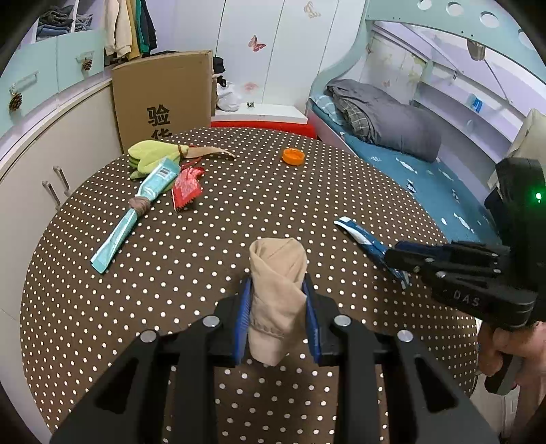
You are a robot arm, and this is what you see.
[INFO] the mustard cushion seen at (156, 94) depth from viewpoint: Mustard cushion not found
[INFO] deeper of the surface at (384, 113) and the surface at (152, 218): The surface at (384, 113)
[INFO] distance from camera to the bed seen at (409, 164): 1124 mm
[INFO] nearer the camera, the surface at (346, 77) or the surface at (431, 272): The surface at (431, 272)
